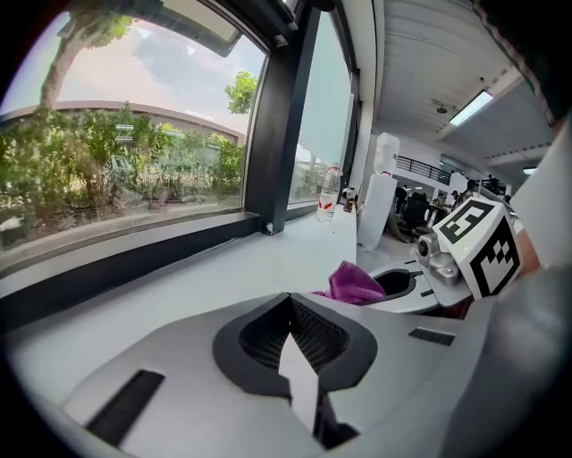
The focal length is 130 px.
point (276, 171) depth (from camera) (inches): 13.1
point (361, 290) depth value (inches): 5.0
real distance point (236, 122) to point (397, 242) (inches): 103.2
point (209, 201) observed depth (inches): 12.6
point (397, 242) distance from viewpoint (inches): 75.2
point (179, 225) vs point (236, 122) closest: point (179, 225)
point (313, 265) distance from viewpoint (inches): 11.3
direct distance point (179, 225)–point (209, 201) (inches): 4.4
